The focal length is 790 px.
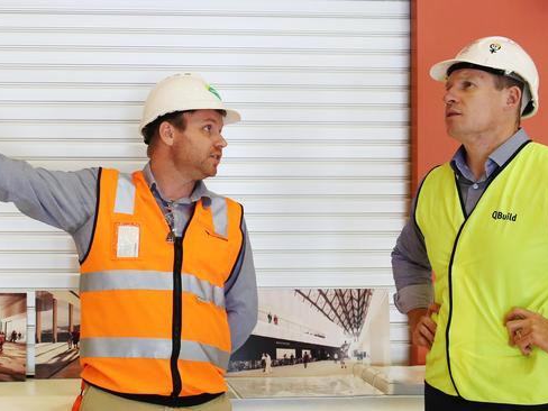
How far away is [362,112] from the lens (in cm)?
382

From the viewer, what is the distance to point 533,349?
85.3 inches

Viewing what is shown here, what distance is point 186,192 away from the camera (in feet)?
8.68

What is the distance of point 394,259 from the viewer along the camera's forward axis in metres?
2.73

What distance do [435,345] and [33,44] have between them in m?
2.41

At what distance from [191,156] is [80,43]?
1.47 m

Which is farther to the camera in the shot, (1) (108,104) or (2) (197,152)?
(1) (108,104)

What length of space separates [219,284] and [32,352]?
1523mm

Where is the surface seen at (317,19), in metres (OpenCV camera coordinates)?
(0.21, -0.90, 3.81)

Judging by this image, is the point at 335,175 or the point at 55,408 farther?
the point at 335,175

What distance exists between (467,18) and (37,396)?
256cm

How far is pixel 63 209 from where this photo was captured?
7.88ft

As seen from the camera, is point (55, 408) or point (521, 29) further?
point (521, 29)

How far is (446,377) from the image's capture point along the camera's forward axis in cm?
231

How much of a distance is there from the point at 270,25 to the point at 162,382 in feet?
6.65

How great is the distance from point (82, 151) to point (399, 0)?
1.70 m

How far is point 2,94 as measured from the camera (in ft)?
12.1

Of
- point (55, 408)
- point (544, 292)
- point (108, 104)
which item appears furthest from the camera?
point (108, 104)

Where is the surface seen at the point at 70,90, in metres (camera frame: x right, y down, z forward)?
(-0.97, -0.55, 3.72)

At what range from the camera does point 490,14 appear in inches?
147

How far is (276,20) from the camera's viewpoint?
150 inches

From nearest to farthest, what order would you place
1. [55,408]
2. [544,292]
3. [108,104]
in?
[544,292] < [55,408] < [108,104]

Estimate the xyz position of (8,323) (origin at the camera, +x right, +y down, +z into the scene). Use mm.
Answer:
(-1234, 551, 3641)
